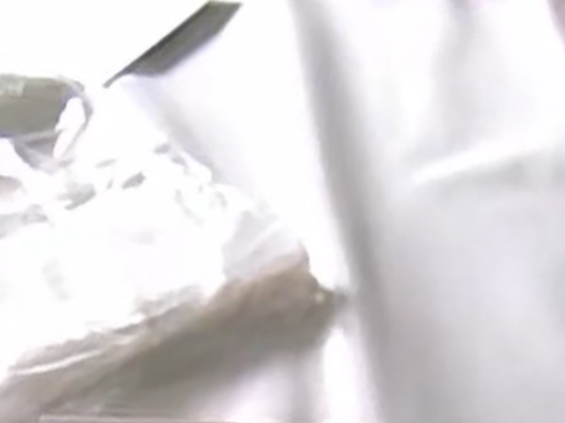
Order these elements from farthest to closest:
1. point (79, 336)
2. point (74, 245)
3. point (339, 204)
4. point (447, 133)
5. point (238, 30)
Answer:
point (238, 30) > point (447, 133) > point (339, 204) > point (74, 245) > point (79, 336)

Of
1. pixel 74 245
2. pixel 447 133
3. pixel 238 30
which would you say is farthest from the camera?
pixel 238 30

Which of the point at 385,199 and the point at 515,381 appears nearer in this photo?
the point at 515,381

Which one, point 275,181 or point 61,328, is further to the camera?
point 275,181

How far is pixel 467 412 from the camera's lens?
57.3 centimetres

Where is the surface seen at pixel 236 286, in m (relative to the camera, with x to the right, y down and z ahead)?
(-0.024, 0.039, 0.616)

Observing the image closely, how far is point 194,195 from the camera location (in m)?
0.68

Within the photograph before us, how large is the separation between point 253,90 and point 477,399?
1.089 feet

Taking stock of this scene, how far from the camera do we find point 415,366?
0.59 metres

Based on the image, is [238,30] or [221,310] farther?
[238,30]

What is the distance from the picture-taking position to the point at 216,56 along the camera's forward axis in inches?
34.57

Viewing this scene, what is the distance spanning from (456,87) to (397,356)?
30.8 centimetres

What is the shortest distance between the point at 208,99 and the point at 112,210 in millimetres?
179

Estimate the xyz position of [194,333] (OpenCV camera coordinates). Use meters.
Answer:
(-0.044, 0.061, 0.599)

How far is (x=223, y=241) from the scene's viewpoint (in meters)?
0.64

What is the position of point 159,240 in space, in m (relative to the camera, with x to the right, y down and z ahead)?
(-0.066, 0.015, 0.641)

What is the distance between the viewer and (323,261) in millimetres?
673

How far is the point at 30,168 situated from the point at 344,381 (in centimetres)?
22.5

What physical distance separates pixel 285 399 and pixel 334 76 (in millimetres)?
344

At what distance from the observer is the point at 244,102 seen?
0.82 meters

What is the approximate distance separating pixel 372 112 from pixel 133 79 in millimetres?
170

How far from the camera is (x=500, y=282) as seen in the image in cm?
66.9

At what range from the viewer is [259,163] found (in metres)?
0.75
